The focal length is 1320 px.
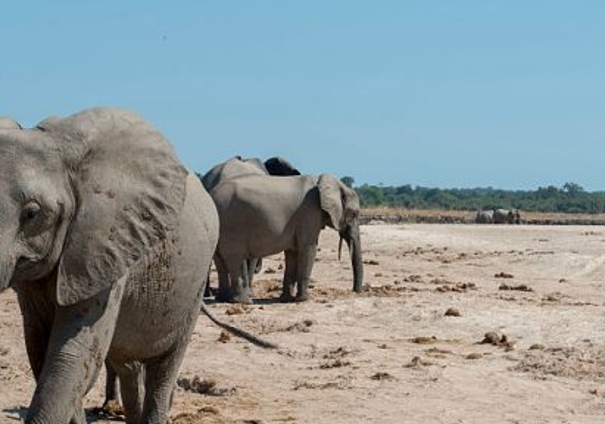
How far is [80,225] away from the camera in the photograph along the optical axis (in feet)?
21.4

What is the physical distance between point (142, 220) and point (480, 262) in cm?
2101

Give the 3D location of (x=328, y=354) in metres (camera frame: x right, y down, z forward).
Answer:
(0.26, 1.38, 12.81)

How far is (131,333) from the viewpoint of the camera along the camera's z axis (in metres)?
7.31

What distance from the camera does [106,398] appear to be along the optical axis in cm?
990

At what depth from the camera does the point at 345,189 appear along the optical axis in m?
20.0

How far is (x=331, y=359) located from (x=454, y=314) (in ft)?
9.98

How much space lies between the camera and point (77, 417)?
271 inches

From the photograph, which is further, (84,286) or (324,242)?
(324,242)

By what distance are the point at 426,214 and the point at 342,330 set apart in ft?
167

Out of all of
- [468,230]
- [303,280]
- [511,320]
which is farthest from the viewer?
[468,230]

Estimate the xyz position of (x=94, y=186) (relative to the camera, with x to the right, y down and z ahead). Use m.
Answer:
(-1.05, -0.13, 6.61)

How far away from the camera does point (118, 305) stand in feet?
22.5

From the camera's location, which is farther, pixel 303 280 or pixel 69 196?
pixel 303 280

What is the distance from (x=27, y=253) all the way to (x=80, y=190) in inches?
21.5

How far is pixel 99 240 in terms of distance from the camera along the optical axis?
6.57 meters

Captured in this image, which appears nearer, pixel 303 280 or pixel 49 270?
pixel 49 270

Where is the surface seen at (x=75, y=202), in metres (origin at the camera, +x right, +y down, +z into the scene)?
(-1.13, -0.05, 6.54)

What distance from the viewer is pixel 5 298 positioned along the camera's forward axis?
57.4 ft

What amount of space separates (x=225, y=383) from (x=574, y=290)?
1032 cm

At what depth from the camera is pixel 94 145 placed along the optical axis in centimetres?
669

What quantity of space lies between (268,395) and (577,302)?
8.10m

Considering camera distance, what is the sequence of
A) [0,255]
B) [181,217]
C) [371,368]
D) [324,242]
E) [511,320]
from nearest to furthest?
[0,255], [181,217], [371,368], [511,320], [324,242]
